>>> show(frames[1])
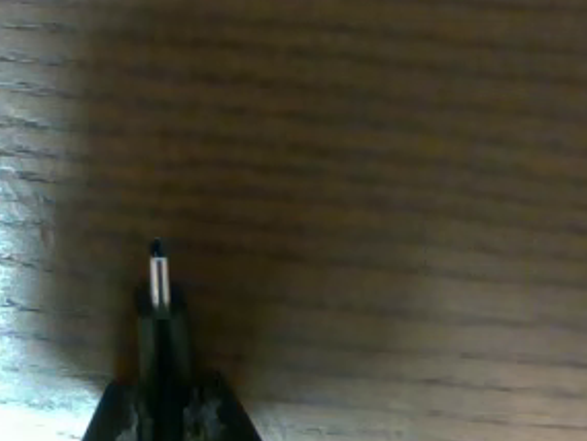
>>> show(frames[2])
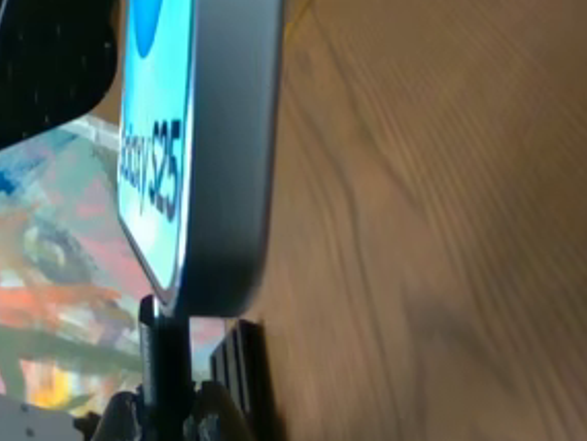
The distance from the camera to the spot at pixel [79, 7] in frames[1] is eight centimetres.
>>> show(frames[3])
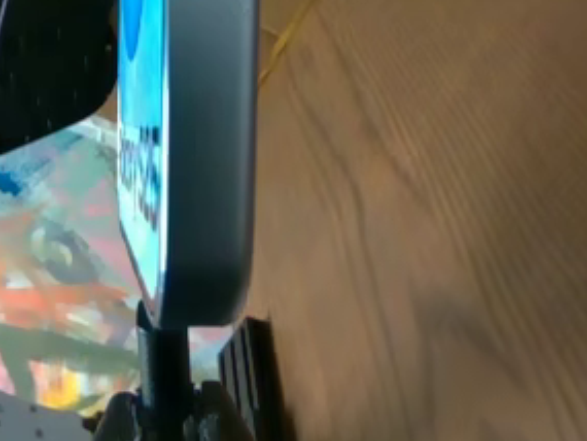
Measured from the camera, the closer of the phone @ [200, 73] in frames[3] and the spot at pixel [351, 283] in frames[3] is the phone @ [200, 73] in frames[3].
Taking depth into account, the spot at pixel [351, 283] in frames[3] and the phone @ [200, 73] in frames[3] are forty-nine centimetres apart.
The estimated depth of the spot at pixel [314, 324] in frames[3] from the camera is fifty-six centimetres.
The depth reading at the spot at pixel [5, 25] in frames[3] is twenty-one centimetres.
